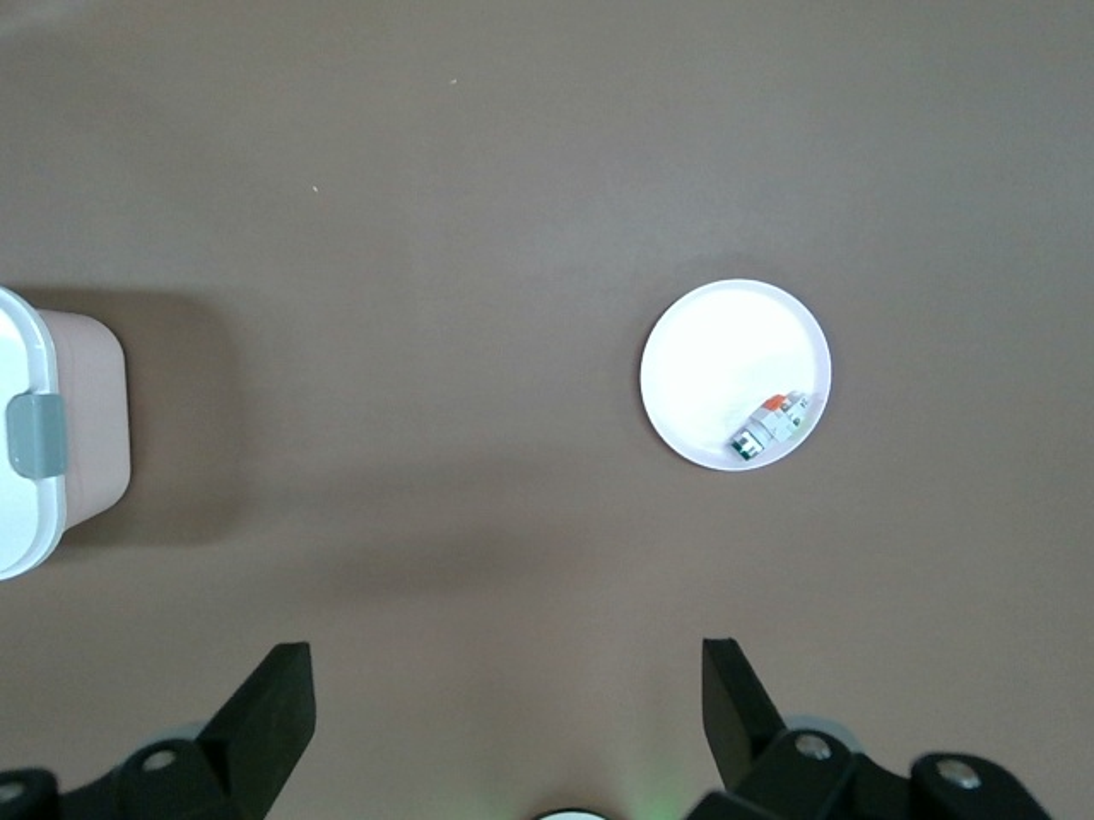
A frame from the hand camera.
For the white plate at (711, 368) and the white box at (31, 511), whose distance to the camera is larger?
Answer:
white plate
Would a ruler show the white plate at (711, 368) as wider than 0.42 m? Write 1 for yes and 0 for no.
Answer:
0
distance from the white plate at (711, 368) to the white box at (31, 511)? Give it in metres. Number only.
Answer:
0.591
